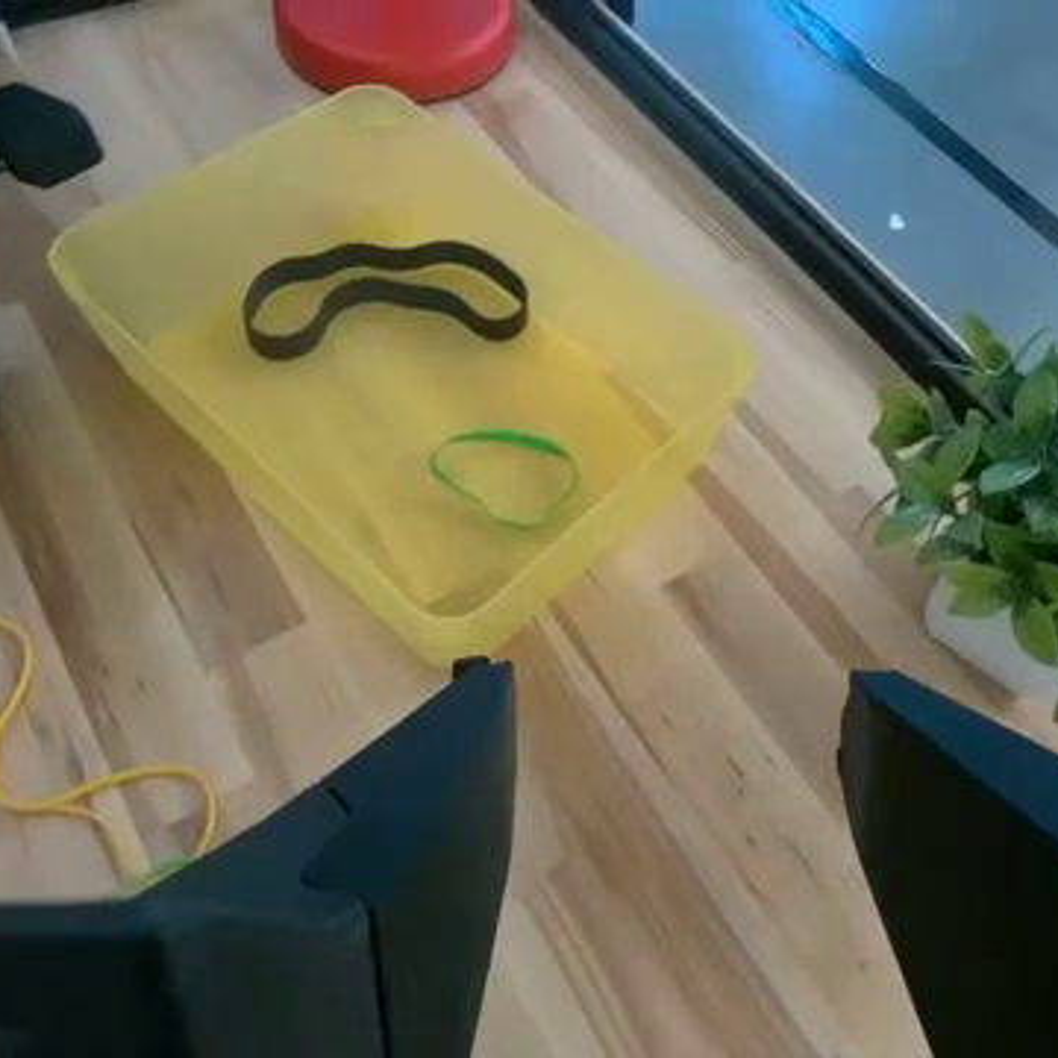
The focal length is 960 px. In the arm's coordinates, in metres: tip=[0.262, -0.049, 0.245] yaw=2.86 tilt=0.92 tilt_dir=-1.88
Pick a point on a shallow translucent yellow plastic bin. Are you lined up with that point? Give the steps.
Shallow translucent yellow plastic bin: pixel (618, 380)
Where the gripper would land if lowered straight down: (599, 986)
Offset right in the image ≈ 0.007 m
Offset up in the image ≈ 0.270 m
Image right, in the arm's axes = (cos(yaw), sin(yaw)) = (cos(2.86), sin(2.86)) = (-0.961, 0.278)
Image up, in the arm's axes = (-sin(yaw), cos(yaw)) = (-0.278, -0.961)
Move = offset right × image right + offset up × image up = 0.007 × (-0.961, 0.278) + 0.270 × (-0.278, -0.961) = (-0.082, -0.258) m
Target = tip + move = (0.262, -0.049) + (-0.082, -0.258) = (0.180, -0.307) m
Length of the move = √((-0.082)² + (-0.258)²) = 0.271 m
Lined up (within 0.02 m)? 0.271 ≥ 0.02, so no
